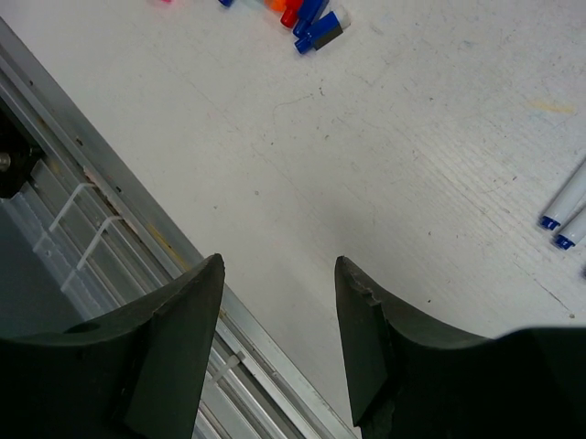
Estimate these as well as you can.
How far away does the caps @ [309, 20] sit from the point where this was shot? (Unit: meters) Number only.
0.246
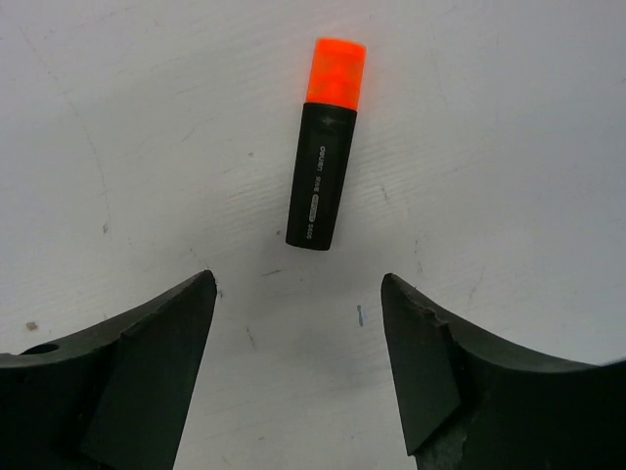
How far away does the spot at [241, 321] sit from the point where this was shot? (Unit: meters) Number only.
0.217
